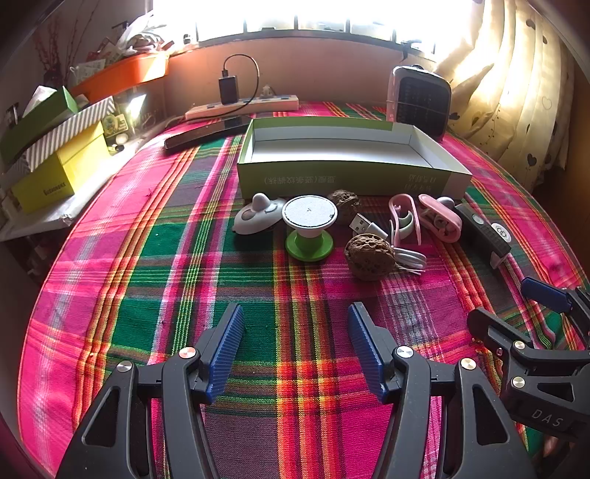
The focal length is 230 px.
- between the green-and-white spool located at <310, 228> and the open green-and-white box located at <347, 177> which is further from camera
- the open green-and-white box
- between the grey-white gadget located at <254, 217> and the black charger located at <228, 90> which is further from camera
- the black charger
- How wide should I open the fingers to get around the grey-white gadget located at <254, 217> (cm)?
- about 3.4 cm
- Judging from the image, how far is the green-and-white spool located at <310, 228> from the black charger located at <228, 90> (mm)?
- about 458 mm
